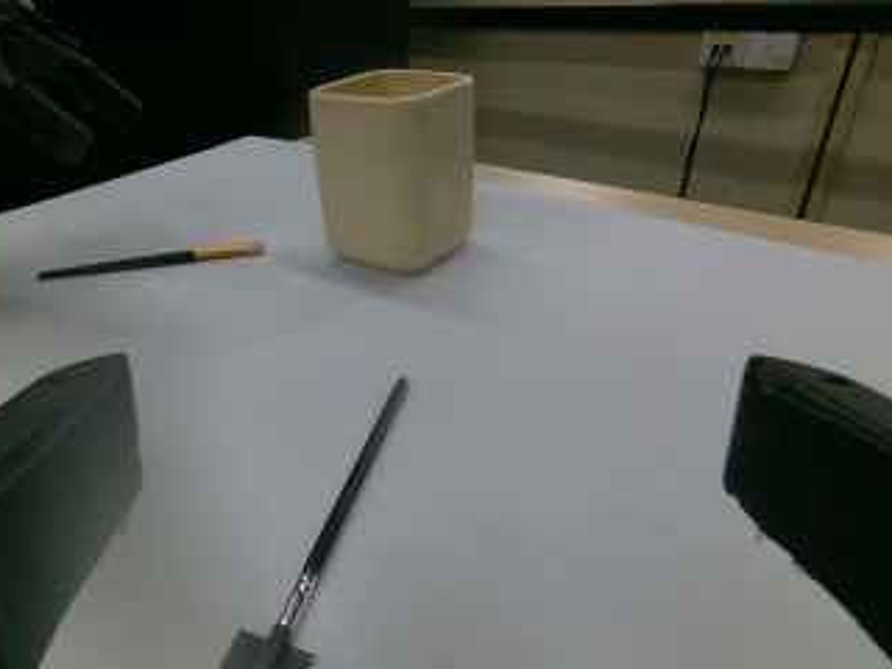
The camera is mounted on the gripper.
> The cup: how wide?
0.096 metres
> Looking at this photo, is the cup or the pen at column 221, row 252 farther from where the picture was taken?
the pen
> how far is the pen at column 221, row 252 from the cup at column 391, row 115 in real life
0.168 metres
